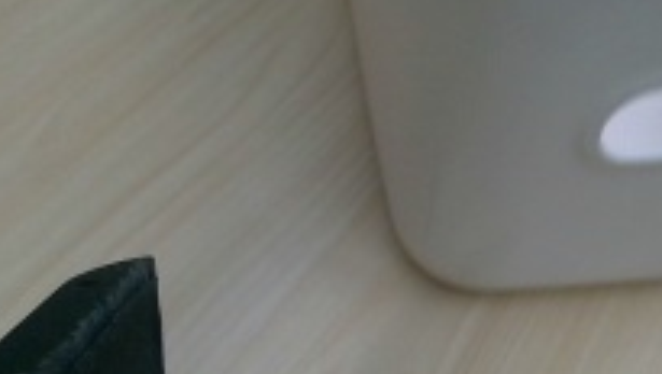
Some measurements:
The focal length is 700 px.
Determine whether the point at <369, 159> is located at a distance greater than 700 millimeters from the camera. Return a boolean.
false

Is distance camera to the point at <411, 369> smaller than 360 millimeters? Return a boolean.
true

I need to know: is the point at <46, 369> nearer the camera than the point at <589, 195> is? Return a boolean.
true

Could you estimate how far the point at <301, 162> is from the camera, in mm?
302

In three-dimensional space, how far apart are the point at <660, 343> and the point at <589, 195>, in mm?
83

